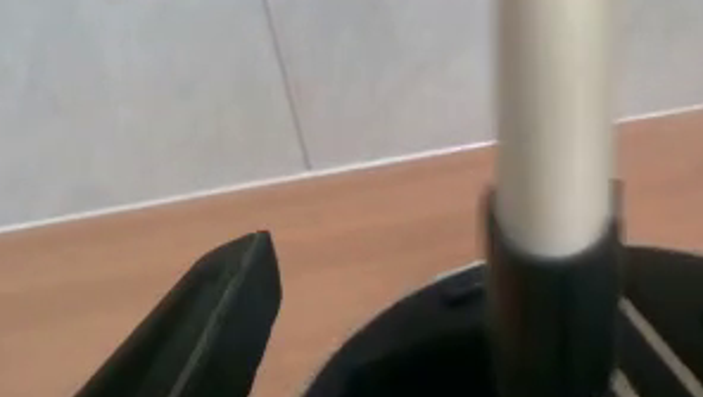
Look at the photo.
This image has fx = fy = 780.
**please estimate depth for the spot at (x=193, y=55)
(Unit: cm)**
69.5

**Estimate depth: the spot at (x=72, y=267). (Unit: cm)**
62.3

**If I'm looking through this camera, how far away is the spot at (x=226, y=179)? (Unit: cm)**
75.4

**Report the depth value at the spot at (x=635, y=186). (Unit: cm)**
60.8

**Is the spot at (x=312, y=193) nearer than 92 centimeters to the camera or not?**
Yep

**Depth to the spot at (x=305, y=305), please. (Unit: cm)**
53.2

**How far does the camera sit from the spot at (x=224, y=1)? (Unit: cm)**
67.4

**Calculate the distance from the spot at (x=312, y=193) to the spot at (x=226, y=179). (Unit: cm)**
11.5

